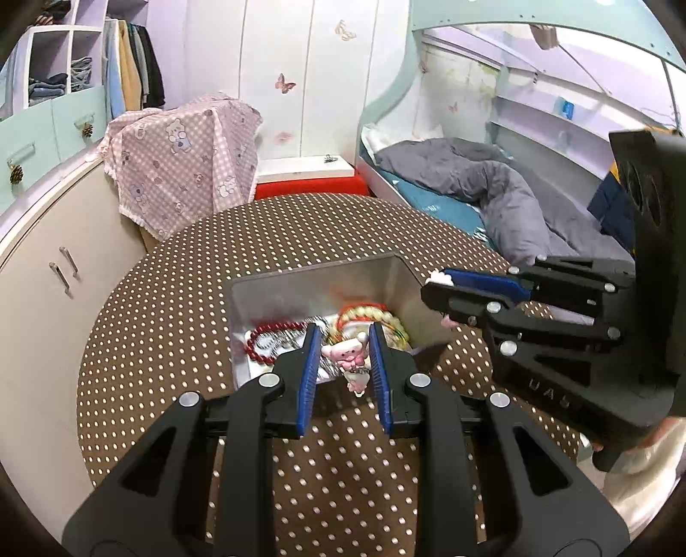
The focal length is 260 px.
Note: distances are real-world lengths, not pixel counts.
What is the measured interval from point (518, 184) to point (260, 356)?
1.05 meters

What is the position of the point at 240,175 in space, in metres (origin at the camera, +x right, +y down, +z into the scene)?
(-0.482, -0.421, 1.121)

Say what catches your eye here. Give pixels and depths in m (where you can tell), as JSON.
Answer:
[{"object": "small pink cartoon-figure charm", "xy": [346, 352], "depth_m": 0.126}, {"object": "brown dotted tablecloth", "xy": [172, 343], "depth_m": 0.204}, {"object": "open silver metal box", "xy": [309, 285], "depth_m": 0.211}, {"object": "dark red bead bracelet", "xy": [262, 343]}]

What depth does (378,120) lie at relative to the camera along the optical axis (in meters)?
1.53

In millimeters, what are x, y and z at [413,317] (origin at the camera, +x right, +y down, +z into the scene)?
(57, 43, 214)

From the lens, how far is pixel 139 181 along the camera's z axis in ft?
2.42

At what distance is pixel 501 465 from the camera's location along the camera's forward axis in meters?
0.04

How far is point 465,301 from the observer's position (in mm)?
126

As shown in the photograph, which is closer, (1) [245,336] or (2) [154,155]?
(1) [245,336]

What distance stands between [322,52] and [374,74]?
0.36 m

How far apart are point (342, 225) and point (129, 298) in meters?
0.30

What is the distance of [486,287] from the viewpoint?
0.444 feet

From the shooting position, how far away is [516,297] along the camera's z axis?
12.2 cm

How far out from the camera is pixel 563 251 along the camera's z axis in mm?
745

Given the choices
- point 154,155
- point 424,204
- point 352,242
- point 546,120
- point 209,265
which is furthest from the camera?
point 546,120

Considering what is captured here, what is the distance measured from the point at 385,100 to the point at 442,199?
2.746 ft

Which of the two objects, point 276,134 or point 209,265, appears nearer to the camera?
point 209,265

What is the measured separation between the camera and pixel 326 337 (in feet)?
0.73
